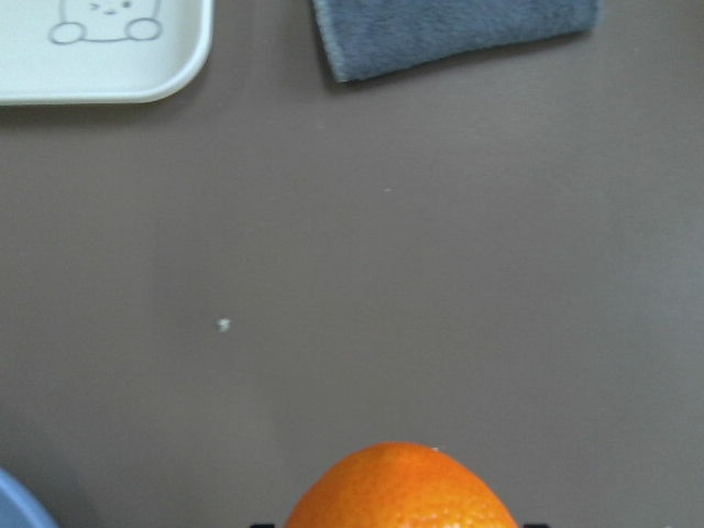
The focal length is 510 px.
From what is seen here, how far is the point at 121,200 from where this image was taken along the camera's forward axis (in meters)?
0.253

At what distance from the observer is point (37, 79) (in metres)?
0.266

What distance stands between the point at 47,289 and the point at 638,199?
28.1cm

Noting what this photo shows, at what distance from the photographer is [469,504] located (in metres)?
0.119

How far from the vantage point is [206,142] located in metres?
0.251

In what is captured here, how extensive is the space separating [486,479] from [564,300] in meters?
0.083

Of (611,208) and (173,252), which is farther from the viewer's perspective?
(173,252)

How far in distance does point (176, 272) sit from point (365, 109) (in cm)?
12.0

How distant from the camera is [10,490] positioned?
22.2cm

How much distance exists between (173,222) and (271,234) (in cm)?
5.0

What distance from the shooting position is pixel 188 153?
0.826ft

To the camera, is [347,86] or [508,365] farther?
[347,86]

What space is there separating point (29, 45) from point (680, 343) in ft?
1.142

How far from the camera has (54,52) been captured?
0.874ft

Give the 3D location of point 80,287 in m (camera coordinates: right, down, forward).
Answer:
(-0.134, 0.012, 0.250)

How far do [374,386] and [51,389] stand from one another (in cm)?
15.6

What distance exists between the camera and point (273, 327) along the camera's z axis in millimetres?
236

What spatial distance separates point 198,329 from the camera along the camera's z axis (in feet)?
0.788

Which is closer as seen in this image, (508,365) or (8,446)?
(508,365)

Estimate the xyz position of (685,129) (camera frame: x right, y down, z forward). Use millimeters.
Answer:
(147, -59, 224)

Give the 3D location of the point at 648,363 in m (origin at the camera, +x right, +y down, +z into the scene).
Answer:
(0.124, 0.043, 0.214)
